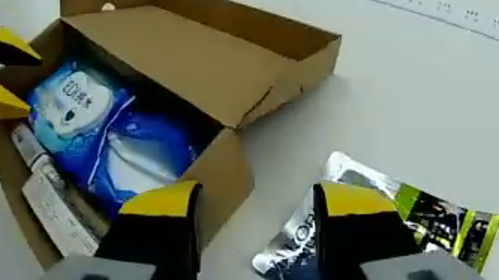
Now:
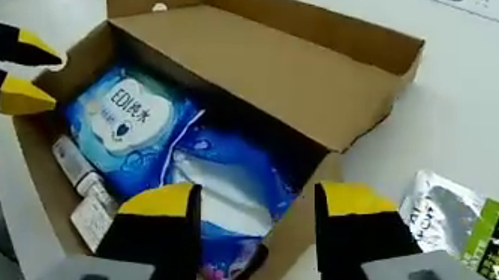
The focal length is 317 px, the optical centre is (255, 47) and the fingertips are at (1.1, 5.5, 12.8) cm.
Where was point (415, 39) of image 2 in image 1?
[331, 34]
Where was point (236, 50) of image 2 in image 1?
[168, 45]
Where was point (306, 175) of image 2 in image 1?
[203, 147]
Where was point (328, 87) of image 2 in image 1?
[242, 76]
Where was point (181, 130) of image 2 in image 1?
[114, 113]
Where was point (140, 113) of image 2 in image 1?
[85, 100]
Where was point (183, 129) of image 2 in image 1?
[116, 112]
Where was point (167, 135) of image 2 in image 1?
[104, 118]
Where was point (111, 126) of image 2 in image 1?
[61, 113]
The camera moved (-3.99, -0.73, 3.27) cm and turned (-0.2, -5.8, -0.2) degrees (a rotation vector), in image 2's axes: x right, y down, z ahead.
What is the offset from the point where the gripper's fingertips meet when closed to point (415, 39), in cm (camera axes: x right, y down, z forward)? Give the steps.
Match in image 1: (331, 34)
Lens distortion: too large to triangulate
Depth ≈ 26.0 cm
Right of the camera ≈ 14.5 cm
Down from the camera ≈ -0.7 cm
From the fingertips = (right, down, depth) − fingertips = (14.5, -0.7, 26.0) − (1.1, 5.5, 12.8) = (13.4, -6.2, 13.2) cm
Is that point where the fingertips would close? no
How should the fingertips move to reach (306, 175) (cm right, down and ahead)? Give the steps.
Match in image 1: (203, 147)
Lens distortion: too large to triangulate
Depth ≈ 18.9 cm
Right of the camera ≈ 3.3 cm
Down from the camera ≈ 8.3 cm
From the fingertips = (right, down, depth) − fingertips = (3.3, 8.3, 18.9) − (1.1, 5.5, 12.8) = (2.2, 2.8, 6.1) cm
Is that point where the fingertips would close? no
